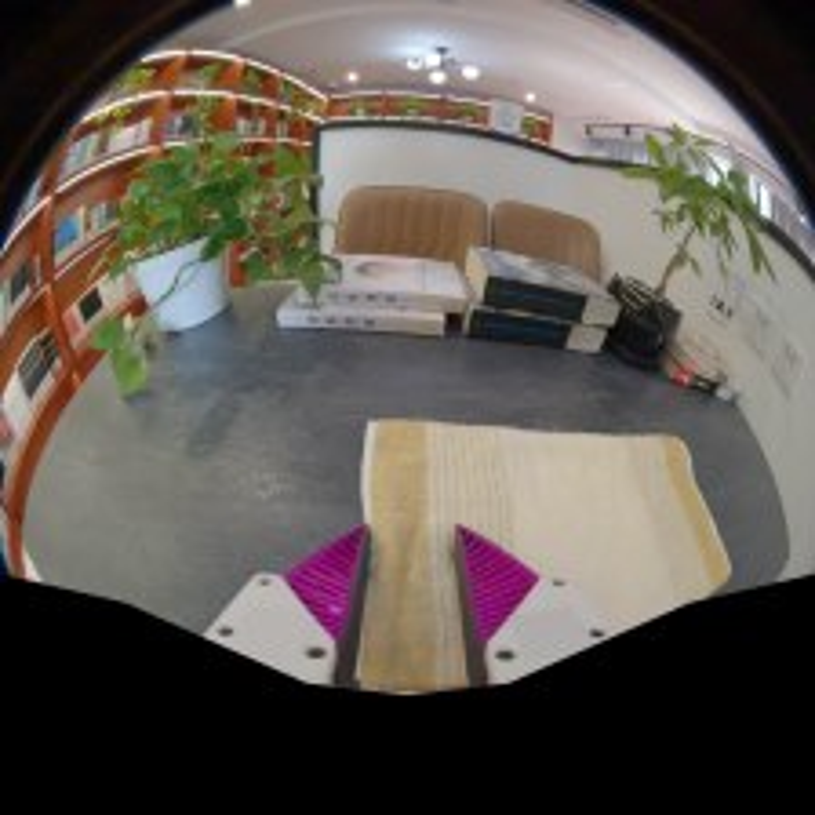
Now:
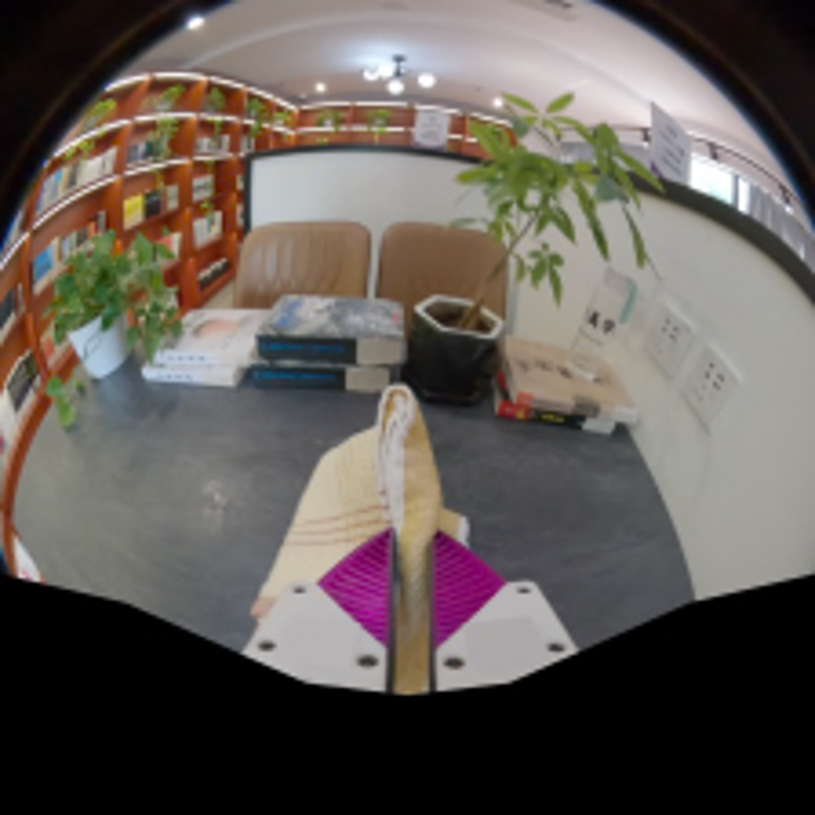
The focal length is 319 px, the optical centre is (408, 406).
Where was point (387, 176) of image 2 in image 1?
[466, 157]
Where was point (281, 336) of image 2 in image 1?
[516, 281]
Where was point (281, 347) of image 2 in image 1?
[513, 294]
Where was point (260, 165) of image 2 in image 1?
[328, 136]
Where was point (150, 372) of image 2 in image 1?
[295, 316]
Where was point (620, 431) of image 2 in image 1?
[733, 399]
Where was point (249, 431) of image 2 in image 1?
[497, 385]
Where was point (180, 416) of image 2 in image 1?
[377, 368]
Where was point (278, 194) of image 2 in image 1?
[349, 166]
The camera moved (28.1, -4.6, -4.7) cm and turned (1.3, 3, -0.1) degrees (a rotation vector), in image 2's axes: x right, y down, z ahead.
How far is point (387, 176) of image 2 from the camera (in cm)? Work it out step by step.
Same point in image 1: (466, 157)
Lens distortion: too large to triangulate
Depth by eye ≈ 110.3 cm
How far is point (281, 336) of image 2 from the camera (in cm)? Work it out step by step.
Same point in image 1: (516, 281)
Lens distortion: too large to triangulate
Depth by eye ≈ 39.7 cm
